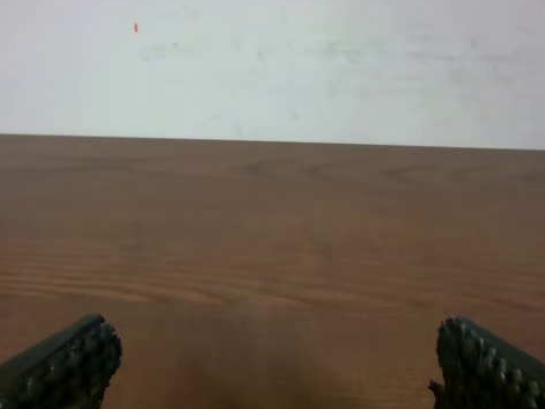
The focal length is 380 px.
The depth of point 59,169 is 52.4 cm.
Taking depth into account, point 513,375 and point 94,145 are 63.3 cm apart.
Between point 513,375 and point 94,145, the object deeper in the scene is point 94,145.
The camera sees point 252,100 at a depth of 58.1 cm.
